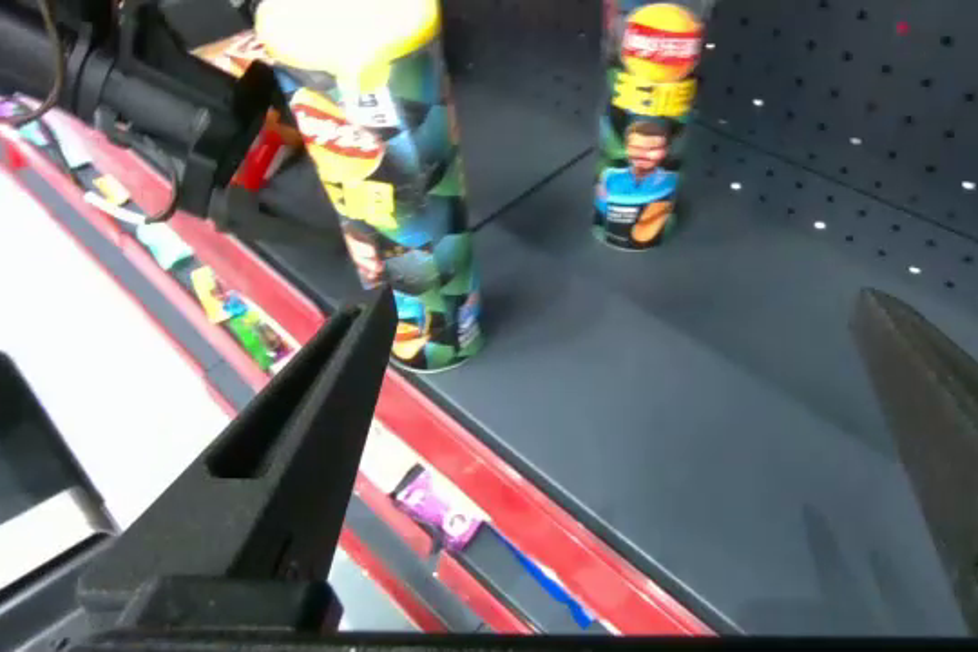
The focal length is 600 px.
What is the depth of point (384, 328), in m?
0.120
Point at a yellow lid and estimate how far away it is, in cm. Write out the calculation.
Pixel: (337, 37)
Endpoints: (265, 46), (421, 46)
Size in the image = 421 − 265 = 156 px
Real size ≈ 5.6 cm
Distance from the camera = focal length × real size / size in the image = 600 × 5.6 / 156 = 21.5 cm
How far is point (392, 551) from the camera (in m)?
1.075
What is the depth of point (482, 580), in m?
0.681
